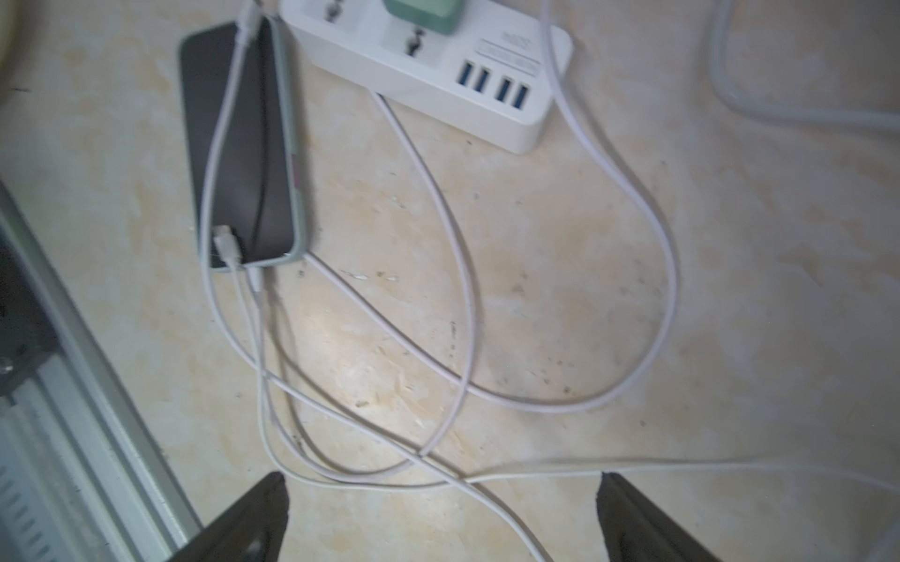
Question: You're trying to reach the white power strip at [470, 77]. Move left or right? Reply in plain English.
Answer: The answer is right.

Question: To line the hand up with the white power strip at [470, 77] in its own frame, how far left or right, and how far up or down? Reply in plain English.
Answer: Move the gripper 11 mm to the right and 110 mm up.

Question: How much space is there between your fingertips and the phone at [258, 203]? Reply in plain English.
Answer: 194 mm in a straight line.

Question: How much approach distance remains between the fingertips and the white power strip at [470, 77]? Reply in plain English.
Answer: About 131 mm.

